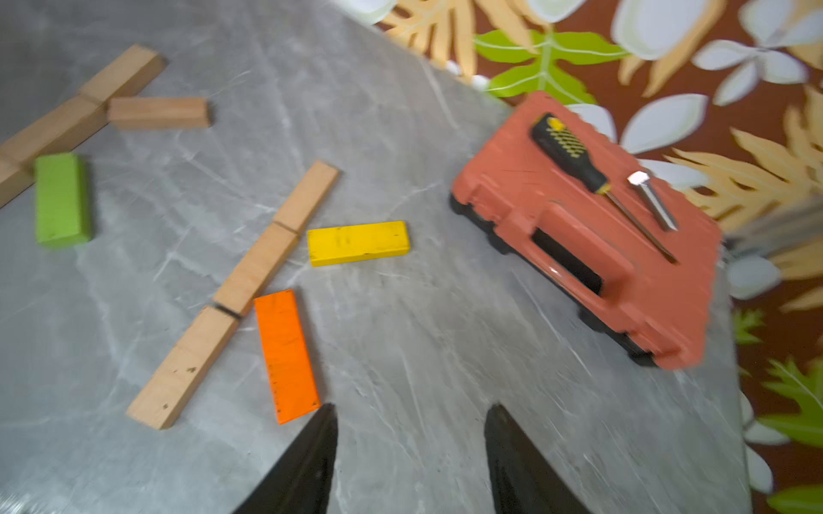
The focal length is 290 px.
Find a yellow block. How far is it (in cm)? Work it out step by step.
Location: (352, 243)
Endpoints: (309, 248), (407, 236)
Apparent size = √((407 − 309)² + (248 − 236)²) = 99 px
True size ≈ 9.1 cm
Distance = focal length × true size ÷ apparent size = 290 × 9.1 ÷ 99 = 26.7 cm
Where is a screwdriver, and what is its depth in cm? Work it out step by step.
Location: (555, 140)
Endpoints: (538, 120), (647, 239)
Apparent size = √((647 − 538)² + (239 − 120)²) = 161 px
True size ≈ 15.8 cm
Distance = focal length × true size ÷ apparent size = 290 × 15.8 ÷ 161 = 28.5 cm
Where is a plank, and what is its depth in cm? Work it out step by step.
Location: (164, 397)
Endpoints: (167, 356), (201, 381)
Apparent size = √((201 − 167)² + (381 − 356)²) = 42 px
True size ≈ 2.8 cm
Distance = focal length × true size ÷ apparent size = 290 × 2.8 ÷ 42 = 19.3 cm
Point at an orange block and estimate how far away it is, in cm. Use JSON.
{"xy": [289, 373], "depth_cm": 21.5}
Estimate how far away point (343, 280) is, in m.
0.266
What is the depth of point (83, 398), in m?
0.193
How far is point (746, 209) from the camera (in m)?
0.418
